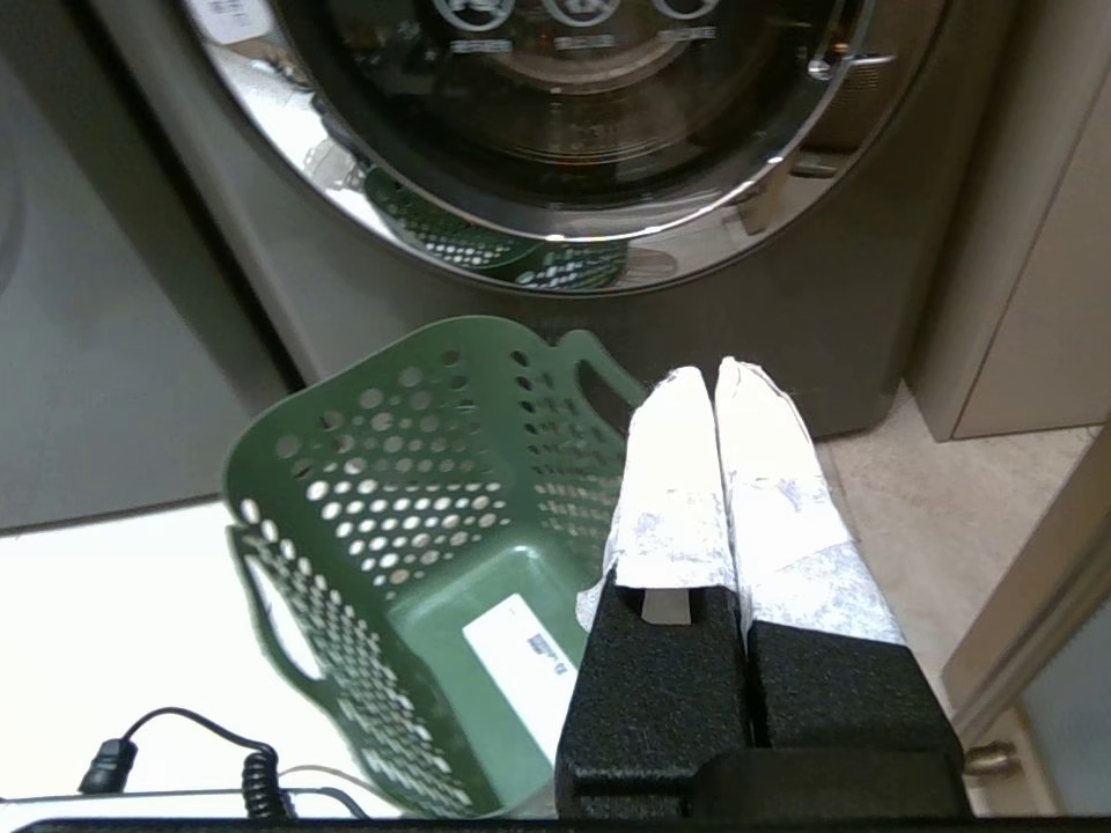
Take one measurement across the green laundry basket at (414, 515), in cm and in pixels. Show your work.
Physical size ≈ 34.4 cm
Edges: (357, 756), (463, 317)
Size in the image = √((463 − 357)² + (756 − 317)²) = 452 px
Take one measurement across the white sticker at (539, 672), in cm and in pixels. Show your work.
Physical size ≈ 7.0 cm
Edges: (505, 696), (566, 655)
Size in the image = √((566 − 505)² + (696 − 655)²) = 73 px
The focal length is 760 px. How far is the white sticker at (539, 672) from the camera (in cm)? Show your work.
Distance = focal length × physical size ÷ size in the image = 760 × 7.0 ÷ 73 = 72.9 cm
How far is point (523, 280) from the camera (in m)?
0.653
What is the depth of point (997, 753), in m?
0.589
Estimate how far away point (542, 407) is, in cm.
67.2
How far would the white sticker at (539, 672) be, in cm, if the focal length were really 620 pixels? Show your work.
Distance = focal length × physical size ÷ size in the image = 620 × 7.0 ÷ 73 = 59.5 cm
